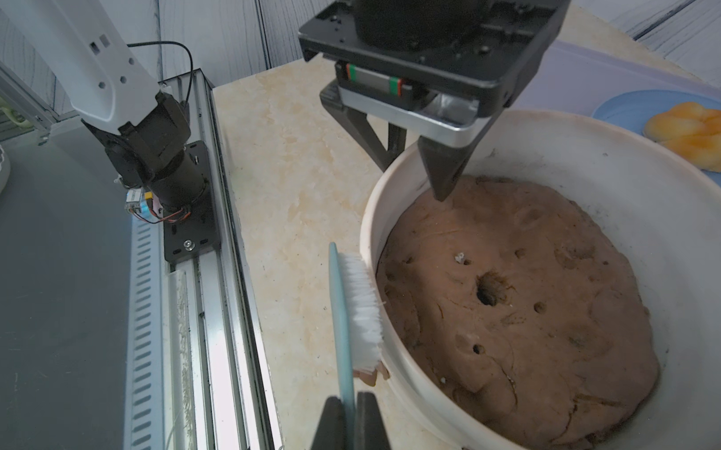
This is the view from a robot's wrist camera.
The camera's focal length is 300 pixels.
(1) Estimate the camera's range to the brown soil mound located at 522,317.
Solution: about 7.4 inches
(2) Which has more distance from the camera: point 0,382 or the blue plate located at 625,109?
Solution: the blue plate located at 625,109
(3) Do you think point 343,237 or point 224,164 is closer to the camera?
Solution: point 343,237
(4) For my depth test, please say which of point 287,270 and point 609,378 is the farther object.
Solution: point 287,270
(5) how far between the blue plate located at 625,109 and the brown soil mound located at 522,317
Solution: about 15.3 inches
